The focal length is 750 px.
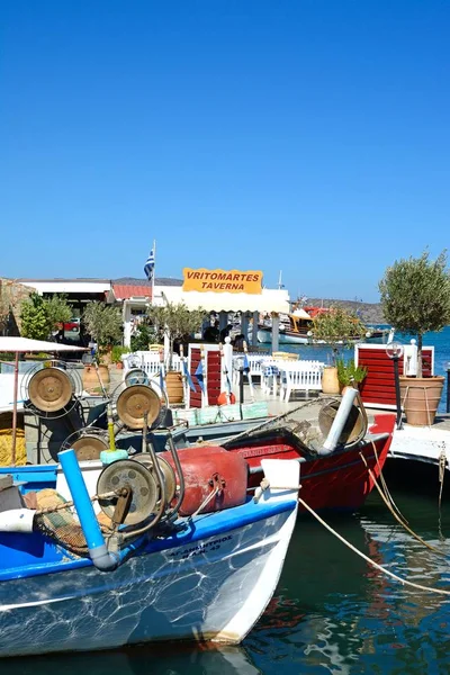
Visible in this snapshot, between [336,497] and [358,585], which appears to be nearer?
[358,585]

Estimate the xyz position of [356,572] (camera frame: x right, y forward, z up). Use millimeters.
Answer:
(1802, 10312, -3224)

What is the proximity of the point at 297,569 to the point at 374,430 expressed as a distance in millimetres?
3166

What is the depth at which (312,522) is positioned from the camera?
12273 mm

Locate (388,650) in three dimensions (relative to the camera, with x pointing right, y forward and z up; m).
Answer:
(1.77, 8.09, -3.38)

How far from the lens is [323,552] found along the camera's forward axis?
11.0 metres

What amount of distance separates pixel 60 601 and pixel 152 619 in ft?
3.37

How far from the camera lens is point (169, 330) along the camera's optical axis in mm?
24391

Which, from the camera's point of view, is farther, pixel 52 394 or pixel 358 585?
pixel 52 394

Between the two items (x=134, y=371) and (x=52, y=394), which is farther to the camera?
(x=134, y=371)

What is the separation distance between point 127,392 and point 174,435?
1001 millimetres

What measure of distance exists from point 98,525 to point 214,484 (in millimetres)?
1519

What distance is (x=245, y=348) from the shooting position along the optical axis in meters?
22.8

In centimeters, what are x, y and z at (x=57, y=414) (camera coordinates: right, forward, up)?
(-265, 1192, -122)

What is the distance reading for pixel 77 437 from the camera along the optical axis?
11.6 meters

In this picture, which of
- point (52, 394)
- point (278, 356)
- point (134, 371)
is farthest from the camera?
point (278, 356)

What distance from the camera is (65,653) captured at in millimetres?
7773

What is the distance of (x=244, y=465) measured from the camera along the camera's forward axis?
841cm

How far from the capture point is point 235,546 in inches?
306

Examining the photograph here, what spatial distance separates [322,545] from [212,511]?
3.90m

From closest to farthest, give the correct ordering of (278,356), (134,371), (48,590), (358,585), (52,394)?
(48,590) < (358,585) < (52,394) < (134,371) < (278,356)

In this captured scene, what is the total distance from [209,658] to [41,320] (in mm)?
22174

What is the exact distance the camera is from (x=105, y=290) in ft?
127
